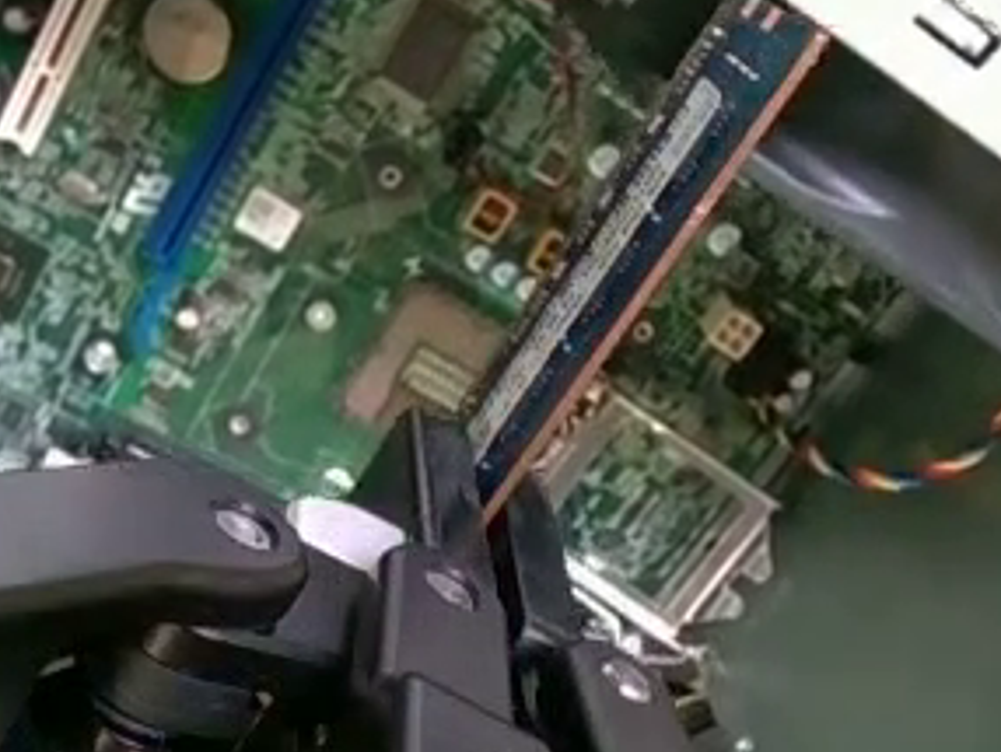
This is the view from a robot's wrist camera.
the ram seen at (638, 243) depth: 13.9 centimeters.
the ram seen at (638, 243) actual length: 5.3 centimeters.
